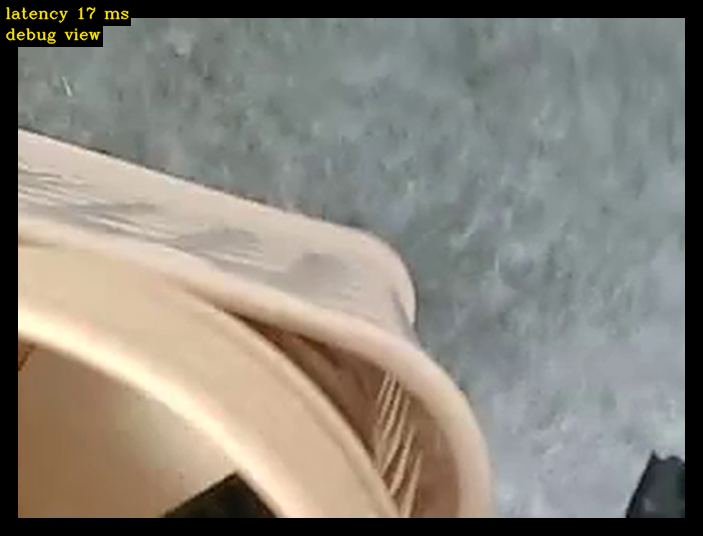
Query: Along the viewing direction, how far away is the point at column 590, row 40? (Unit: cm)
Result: 25.0 cm, roughly.
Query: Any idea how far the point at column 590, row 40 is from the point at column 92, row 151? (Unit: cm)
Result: I'd say 11.6 cm.
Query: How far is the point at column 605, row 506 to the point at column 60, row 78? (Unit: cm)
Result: It comes to 16.0 cm.
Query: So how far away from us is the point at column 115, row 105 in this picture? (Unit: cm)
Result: I'd say 25.6 cm.
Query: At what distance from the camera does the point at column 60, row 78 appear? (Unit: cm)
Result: Maybe 25.6 cm.
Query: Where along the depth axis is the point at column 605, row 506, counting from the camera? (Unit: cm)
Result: About 25.6 cm.
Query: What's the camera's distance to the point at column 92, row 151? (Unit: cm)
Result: Looks like 25.8 cm.
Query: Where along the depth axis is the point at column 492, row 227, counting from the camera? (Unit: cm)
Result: The depth is 25.3 cm.
